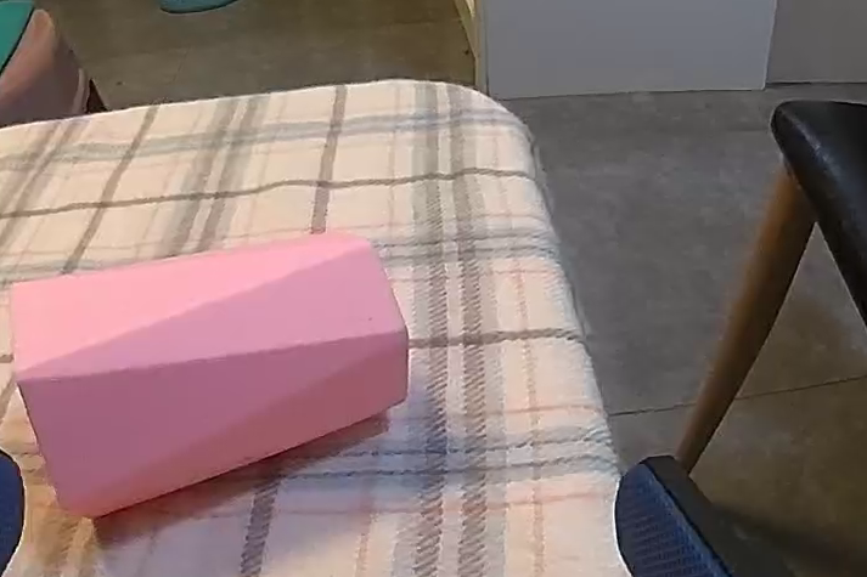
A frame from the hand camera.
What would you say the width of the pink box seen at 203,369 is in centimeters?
approx. 5.6 centimeters
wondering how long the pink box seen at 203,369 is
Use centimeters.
approx. 9.5 centimeters
